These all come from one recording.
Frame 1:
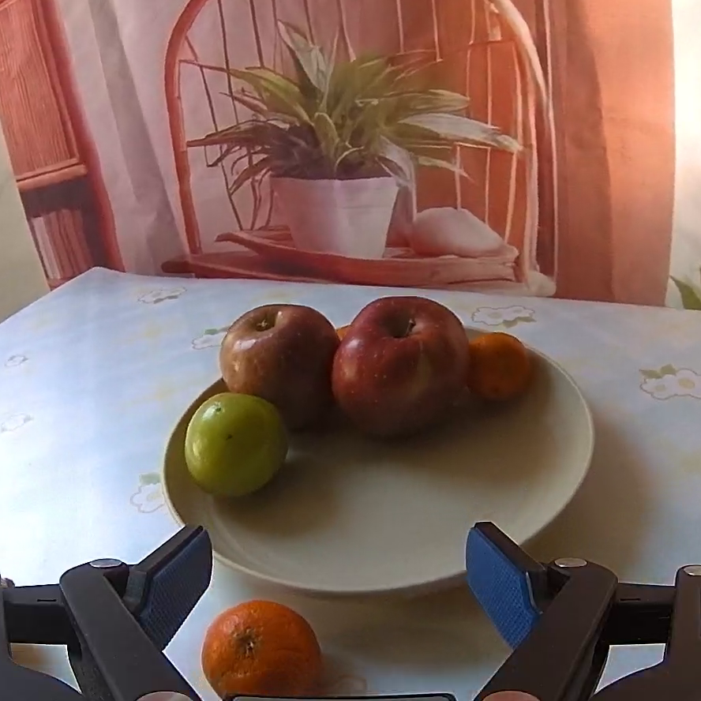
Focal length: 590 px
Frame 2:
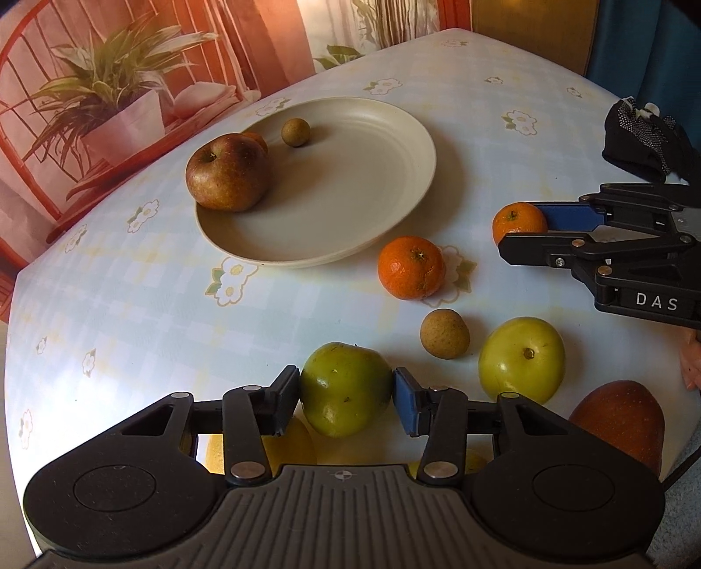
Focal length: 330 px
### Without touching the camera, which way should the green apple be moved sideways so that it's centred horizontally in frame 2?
left

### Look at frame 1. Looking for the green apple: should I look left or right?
left

